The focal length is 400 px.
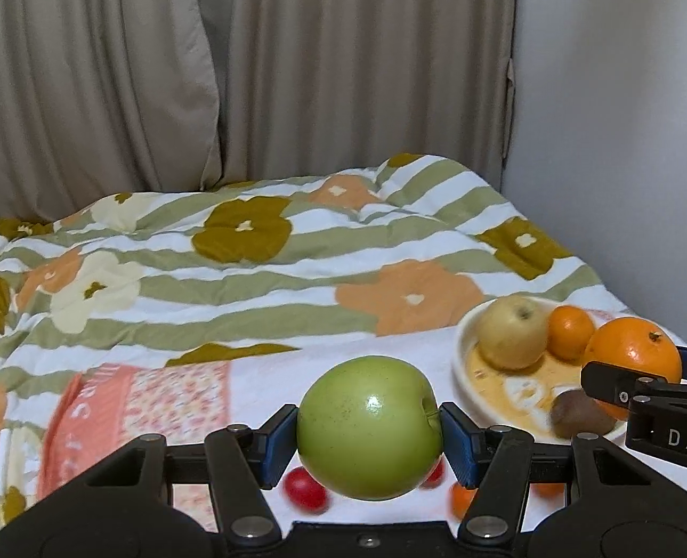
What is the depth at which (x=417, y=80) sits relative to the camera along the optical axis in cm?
126.0

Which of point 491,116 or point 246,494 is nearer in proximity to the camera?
point 246,494

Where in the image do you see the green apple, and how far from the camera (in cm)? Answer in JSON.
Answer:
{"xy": [370, 427], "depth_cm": 11.8}

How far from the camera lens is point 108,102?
104.8cm

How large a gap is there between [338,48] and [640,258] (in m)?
1.103

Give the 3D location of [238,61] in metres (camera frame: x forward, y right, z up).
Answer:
(1.059, -0.326, 0.672)

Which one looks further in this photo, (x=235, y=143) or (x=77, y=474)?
(x=235, y=143)

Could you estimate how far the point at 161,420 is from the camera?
12.72 inches

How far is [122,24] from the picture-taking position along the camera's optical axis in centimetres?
90.1

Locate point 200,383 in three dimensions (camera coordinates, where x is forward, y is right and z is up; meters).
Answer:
(0.363, -0.141, -0.099)

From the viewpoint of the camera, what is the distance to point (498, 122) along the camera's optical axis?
132.3 centimetres

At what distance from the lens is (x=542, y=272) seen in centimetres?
81.2

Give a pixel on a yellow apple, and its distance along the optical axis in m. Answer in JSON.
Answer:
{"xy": [512, 332], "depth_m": 0.338}

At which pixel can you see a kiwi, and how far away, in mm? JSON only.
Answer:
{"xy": [582, 414], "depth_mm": 272}

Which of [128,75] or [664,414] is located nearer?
[664,414]

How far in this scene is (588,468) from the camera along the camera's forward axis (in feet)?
0.232

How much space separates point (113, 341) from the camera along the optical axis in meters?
0.684

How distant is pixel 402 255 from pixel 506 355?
0.539 metres

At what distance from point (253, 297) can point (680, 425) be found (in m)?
0.744

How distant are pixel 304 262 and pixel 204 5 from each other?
900mm
